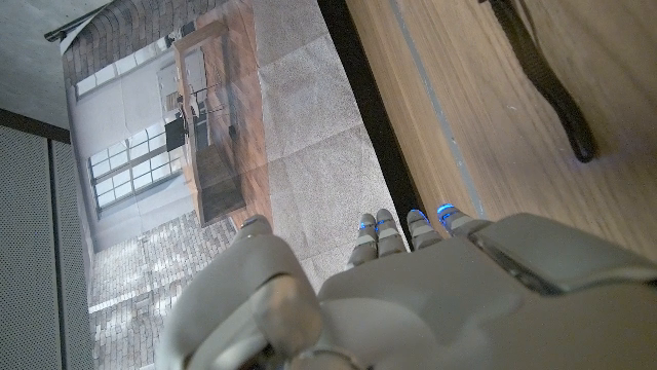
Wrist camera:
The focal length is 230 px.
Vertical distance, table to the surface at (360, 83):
0.033 m
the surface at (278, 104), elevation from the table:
0.233 m
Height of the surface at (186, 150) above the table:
0.496 m
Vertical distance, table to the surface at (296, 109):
0.195 m
